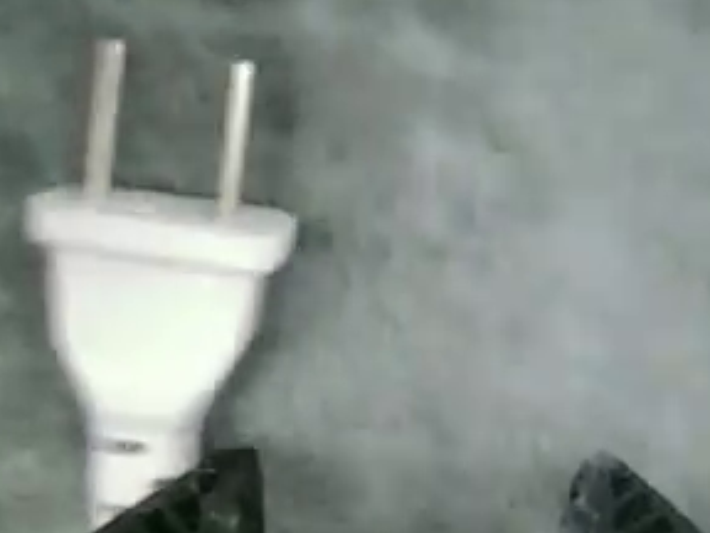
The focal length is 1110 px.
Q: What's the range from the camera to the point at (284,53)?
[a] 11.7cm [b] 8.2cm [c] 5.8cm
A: [a]
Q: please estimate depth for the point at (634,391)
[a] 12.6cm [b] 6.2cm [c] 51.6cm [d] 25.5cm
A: [a]
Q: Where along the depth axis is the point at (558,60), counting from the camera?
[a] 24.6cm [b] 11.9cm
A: [b]
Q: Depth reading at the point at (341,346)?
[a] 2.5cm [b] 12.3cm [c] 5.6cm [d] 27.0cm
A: [b]
